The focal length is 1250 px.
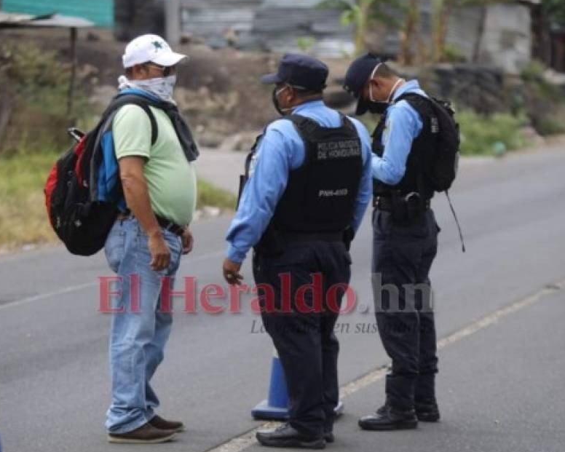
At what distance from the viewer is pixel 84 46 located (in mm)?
25524

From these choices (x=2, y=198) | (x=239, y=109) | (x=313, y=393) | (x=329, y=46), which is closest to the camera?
(x=313, y=393)

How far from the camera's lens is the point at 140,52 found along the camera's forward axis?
5887 millimetres

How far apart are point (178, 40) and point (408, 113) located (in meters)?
23.5

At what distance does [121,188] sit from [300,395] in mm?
1281

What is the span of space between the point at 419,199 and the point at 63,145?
1359 cm

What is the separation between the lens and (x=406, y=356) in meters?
6.26

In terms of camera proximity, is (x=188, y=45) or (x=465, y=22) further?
(x=465, y=22)

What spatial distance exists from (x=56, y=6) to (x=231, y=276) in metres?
19.9

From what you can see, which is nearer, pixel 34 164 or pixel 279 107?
pixel 279 107

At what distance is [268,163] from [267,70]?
70.1 ft

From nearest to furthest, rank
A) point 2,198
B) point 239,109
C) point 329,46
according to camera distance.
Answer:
1. point 2,198
2. point 239,109
3. point 329,46

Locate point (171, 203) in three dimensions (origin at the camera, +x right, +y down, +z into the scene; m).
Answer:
(-0.52, -0.11, 5.90)

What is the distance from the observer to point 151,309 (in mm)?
5879

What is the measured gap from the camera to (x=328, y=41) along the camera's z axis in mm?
30991

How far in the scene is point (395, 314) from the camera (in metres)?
6.27

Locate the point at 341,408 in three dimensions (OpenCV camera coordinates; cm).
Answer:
(31, 96, 658)

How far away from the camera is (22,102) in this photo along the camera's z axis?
19.1m

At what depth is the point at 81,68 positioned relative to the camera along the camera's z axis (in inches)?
959

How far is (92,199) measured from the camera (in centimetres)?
581

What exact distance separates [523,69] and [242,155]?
1552 centimetres

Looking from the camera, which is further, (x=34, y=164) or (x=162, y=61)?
(x=34, y=164)

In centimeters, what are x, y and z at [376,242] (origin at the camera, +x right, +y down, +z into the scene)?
(48, 9, 637)
